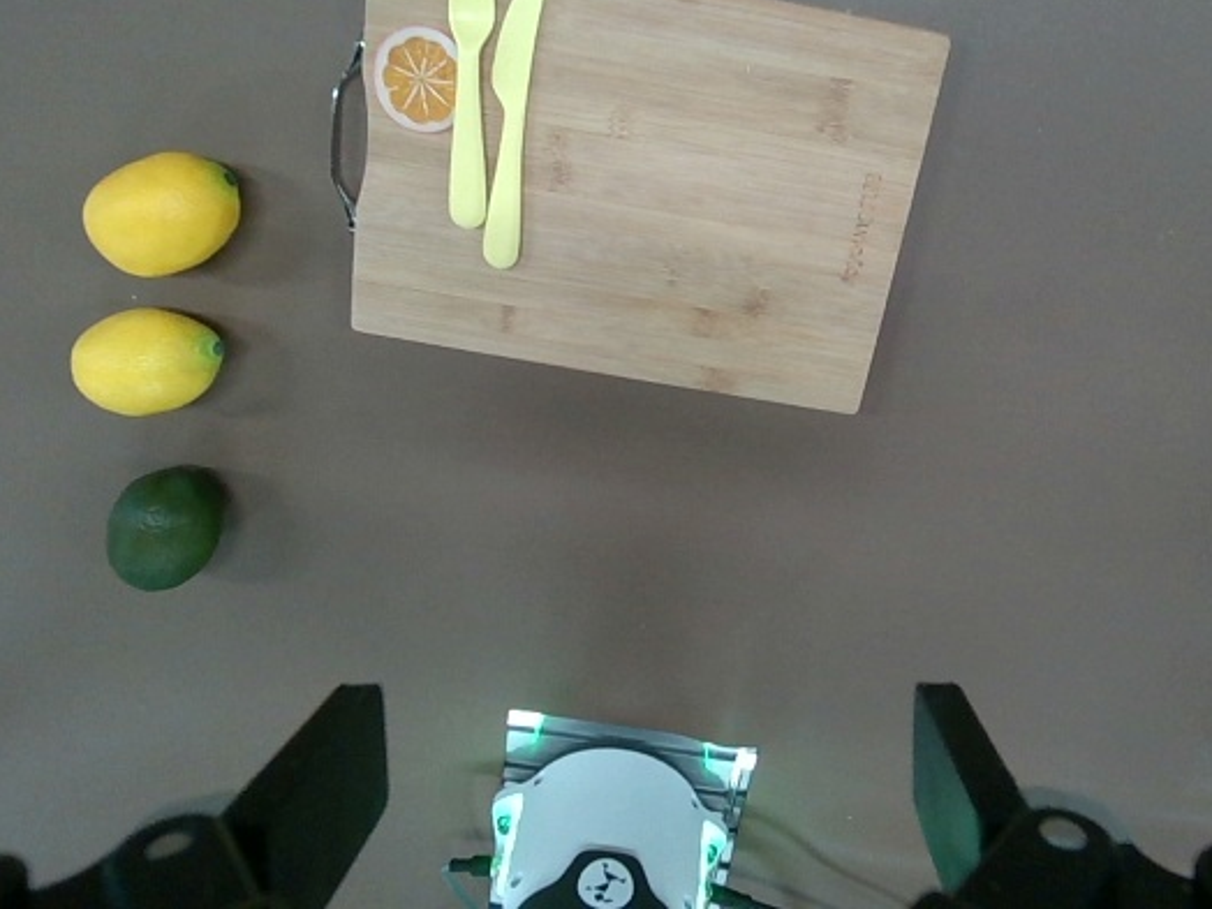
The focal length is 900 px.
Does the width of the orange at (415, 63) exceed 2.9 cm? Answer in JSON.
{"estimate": true}
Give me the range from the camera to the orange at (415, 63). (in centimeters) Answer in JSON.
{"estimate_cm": 50.0}
